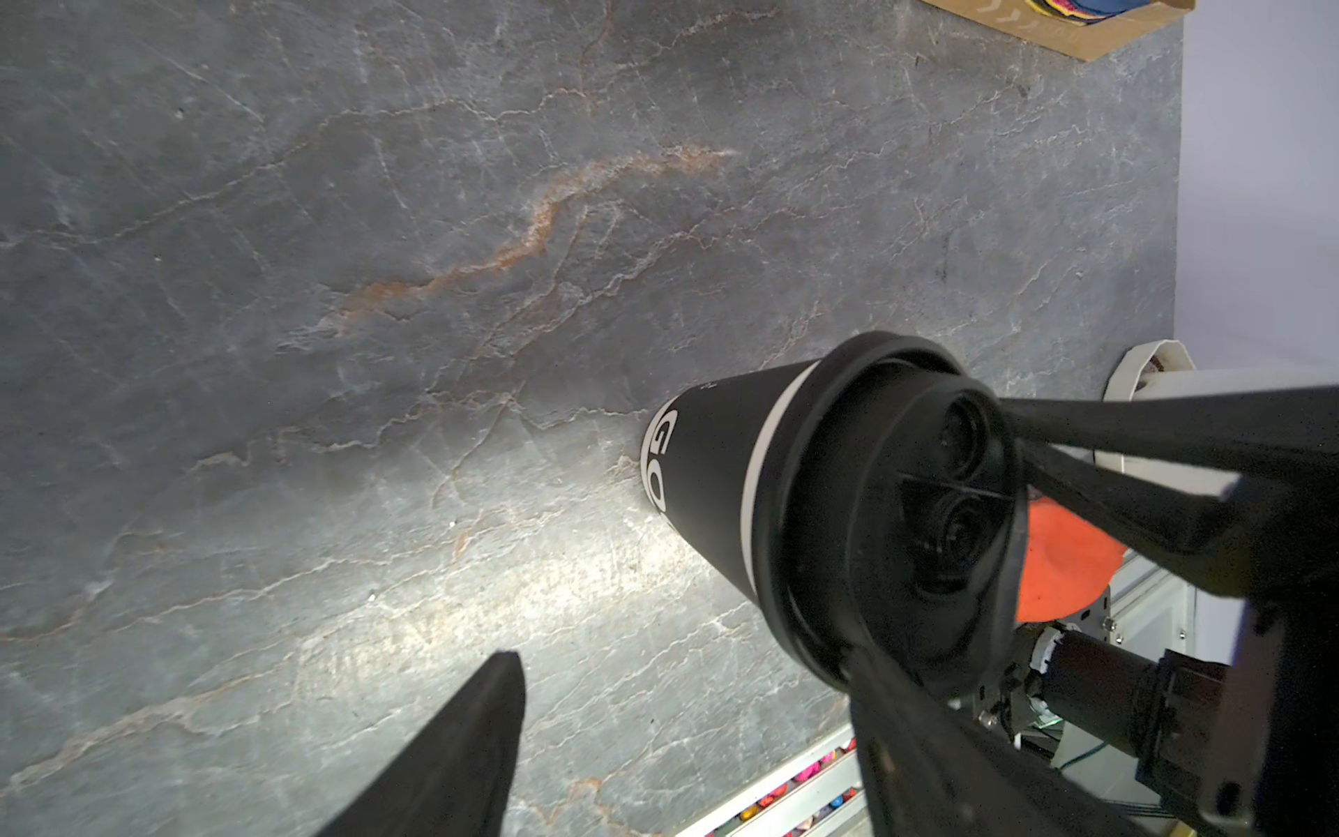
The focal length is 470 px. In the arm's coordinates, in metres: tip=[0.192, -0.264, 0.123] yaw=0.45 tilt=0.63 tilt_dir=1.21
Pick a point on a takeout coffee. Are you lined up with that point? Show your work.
Takeout coffee: at (724, 492)
Going straight down, the gripper lands at: (544, 533)
Offset right in the picture ~ 0.027 m
Offset up in the picture ~ 0.029 m
Picture right, in the arm's axes = (cos(yaw), sin(yaw)) = (cos(0.45), sin(0.45)) = (0.900, 0.435)
Picture up, in the arm's axes = (-sin(yaw), cos(yaw)) = (-0.435, 0.900)
Move = offset right * picture right + offset up * picture up = 0.027 * (0.900, 0.435) + 0.029 * (-0.435, 0.900) = (0.012, 0.038) m
Goal = tip + move = (0.192, -0.264) + (0.012, 0.038) = (0.204, -0.226) m
Distance to move = sqrt(0.012**2 + 0.038**2) = 0.040 m
Lined up (within 0.02 m)? 0.040 >= 0.02, so no
